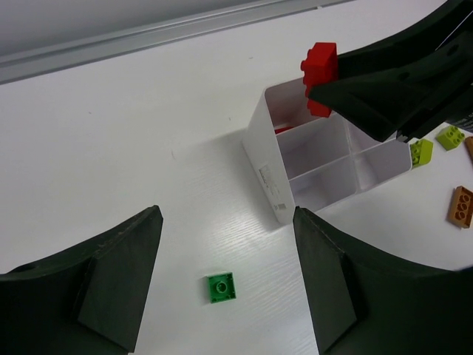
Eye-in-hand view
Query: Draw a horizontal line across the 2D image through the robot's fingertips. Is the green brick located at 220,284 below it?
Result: yes
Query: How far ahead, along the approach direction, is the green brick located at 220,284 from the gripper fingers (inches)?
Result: 2.0 inches
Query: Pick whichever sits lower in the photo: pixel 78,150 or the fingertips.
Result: the fingertips
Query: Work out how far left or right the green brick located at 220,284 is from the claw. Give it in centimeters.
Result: left by 1.6 centimeters
